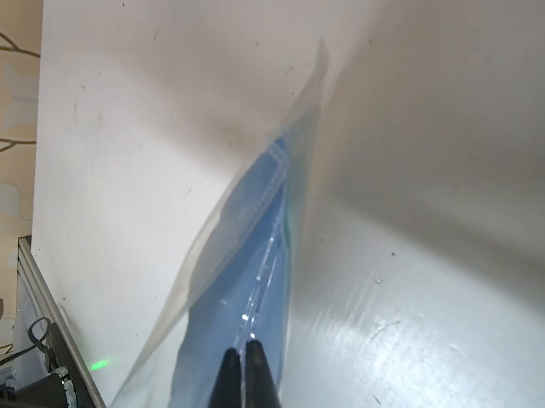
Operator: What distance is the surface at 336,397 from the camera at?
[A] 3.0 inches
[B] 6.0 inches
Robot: B
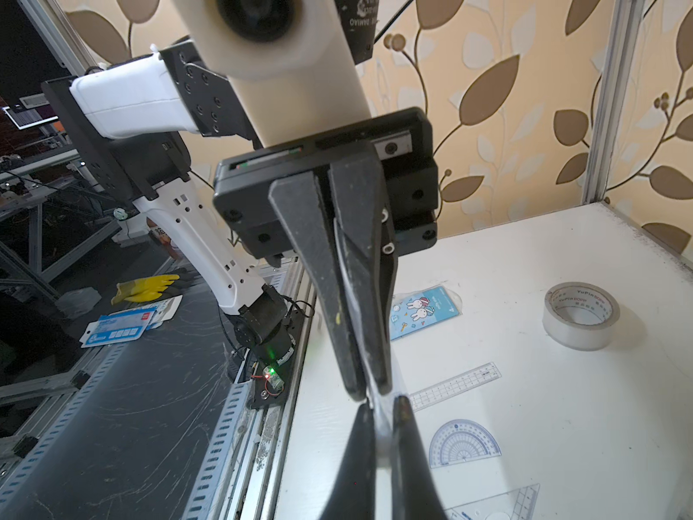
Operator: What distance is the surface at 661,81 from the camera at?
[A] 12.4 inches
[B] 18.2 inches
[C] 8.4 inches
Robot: B
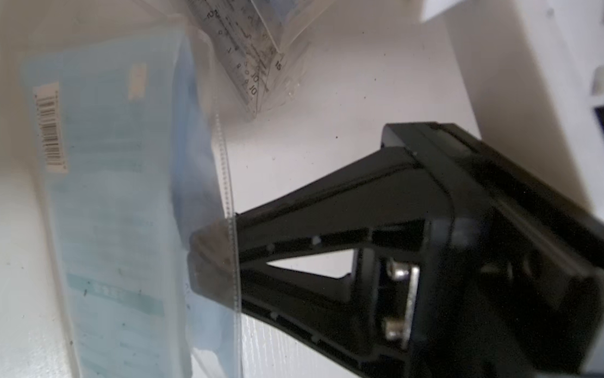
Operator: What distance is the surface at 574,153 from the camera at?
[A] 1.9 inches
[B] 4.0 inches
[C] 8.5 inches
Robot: B
